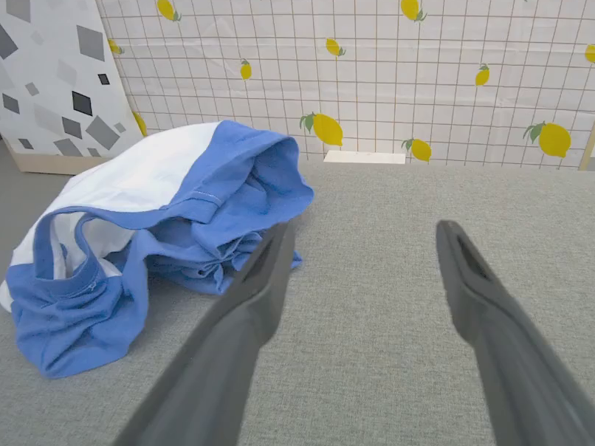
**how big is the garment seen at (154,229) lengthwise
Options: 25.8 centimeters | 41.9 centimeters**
25.8 centimeters

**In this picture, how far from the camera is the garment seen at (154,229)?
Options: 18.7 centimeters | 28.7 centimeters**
28.7 centimeters

